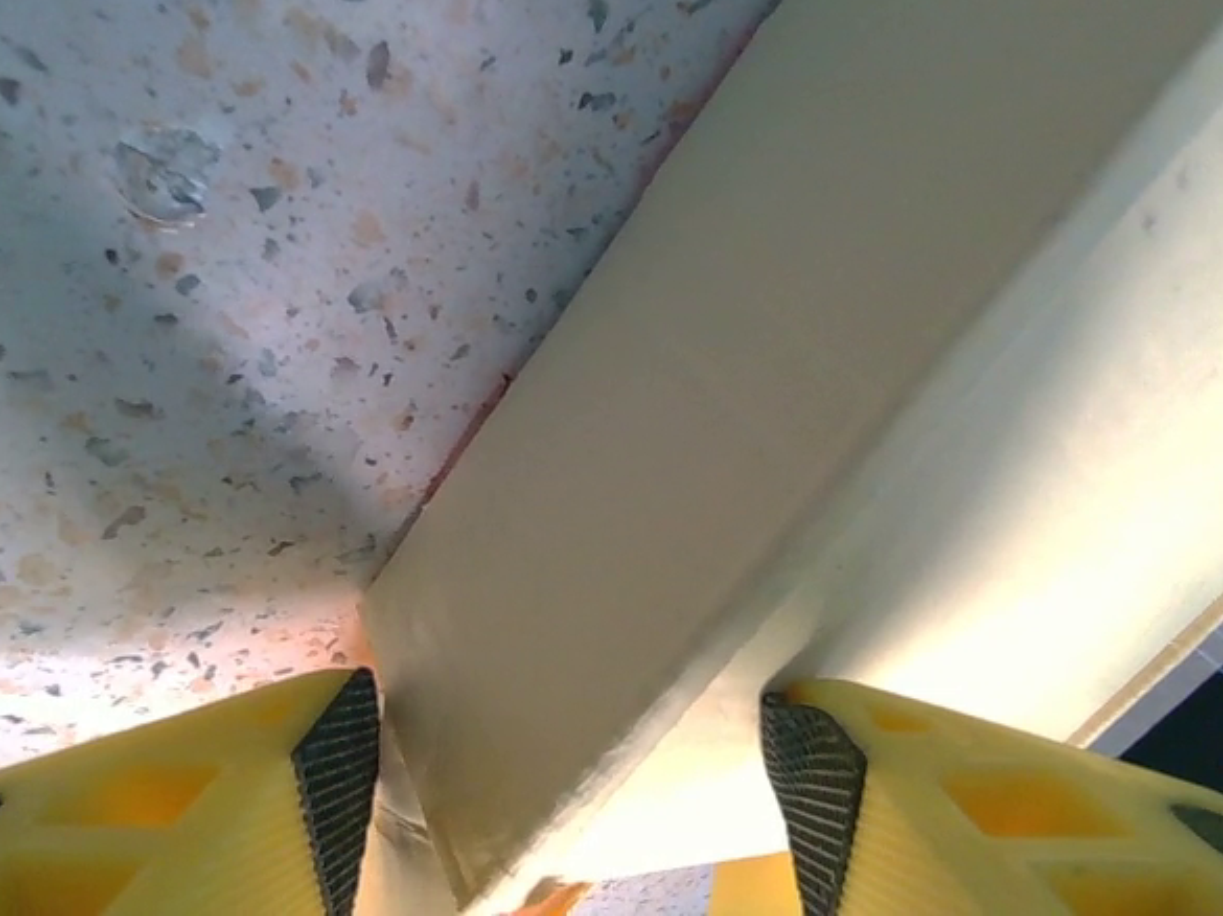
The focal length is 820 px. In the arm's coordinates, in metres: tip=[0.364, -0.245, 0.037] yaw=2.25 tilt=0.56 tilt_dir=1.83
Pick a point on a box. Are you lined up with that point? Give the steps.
Box: at (799, 331)
Spot straight below the gripper: (480, 553)
Gap right in the picture ≈ 0.020 m
Gap up in the picture ≈ 0.047 m
Picture right, in the arm's axes = (cos(yaw), sin(yaw)) = (cos(2.25), sin(2.25)) = (-0.628, 0.778)
Picture up, in the arm's axes = (-sin(yaw), cos(yaw)) = (-0.778, -0.628)
Move = gap right · picture right + gap up · picture up = 0.020 · (-0.628, 0.778) + 0.047 · (-0.778, -0.628) = (-0.049, -0.014) m
New position = tip + move = (0.364, -0.245) + (-0.049, -0.014) = (0.315, -0.259) m
Length of the move = √((-0.049)² + (-0.014)²) = 0.051 m
Lined up (within 0.02 m)? 0.051 ≥ 0.02, so no
